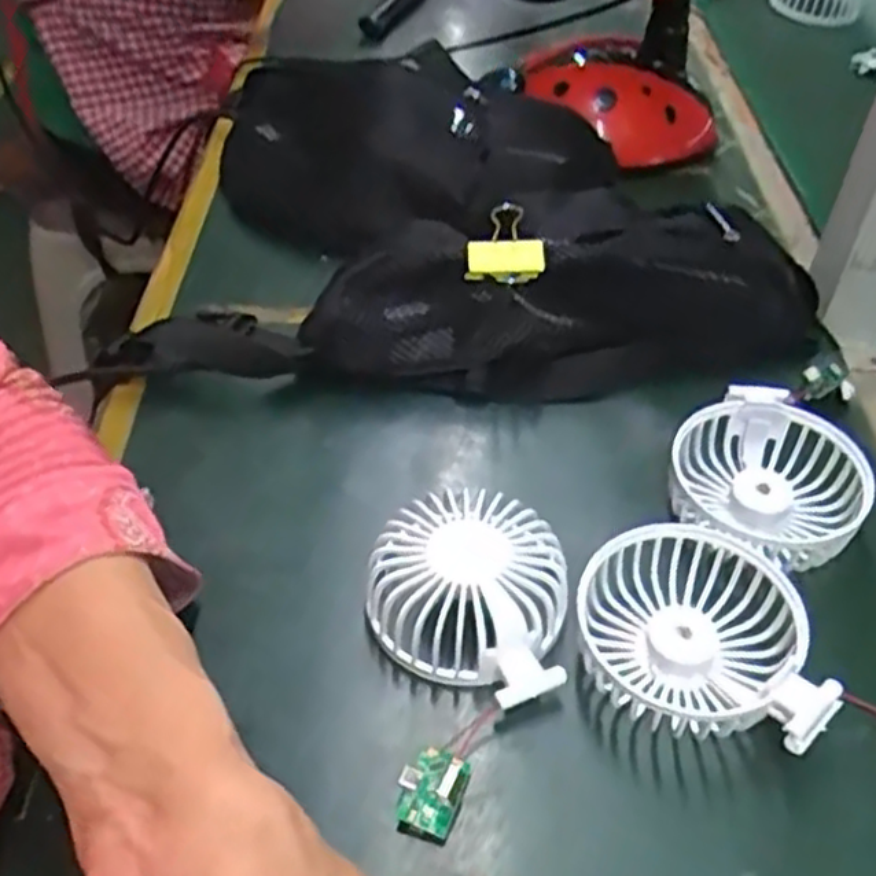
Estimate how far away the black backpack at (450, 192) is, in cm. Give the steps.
Edges: (157, 321), (804, 345)
Actual size ≈ 41.2 cm
Size in the image = √((804 − 157)² + (345 − 321)²) = 647 px
Focal length ≈ 910 px
Depth = focal length × actual size / size in the image = 910 × 41.2 / 647 = 57.9 cm
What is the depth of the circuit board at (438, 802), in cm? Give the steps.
Edges: (443, 748), (414, 835)
Actual size ≈ 3.5 cm
Size in the image = √((443 − 414)² + (835 − 748)²) = 92 px
Depth = focal length × actual size / size in the image = 910 × 3.5 / 92 = 34.6 cm
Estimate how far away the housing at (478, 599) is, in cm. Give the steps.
Edges: (501, 492), (501, 709)
Actual size ≈ 9.4 cm
Size in the image = 709 − 492 = 217 px
Depth = focal length × actual size / size in the image = 910 × 9.4 / 217 = 39.4 cm
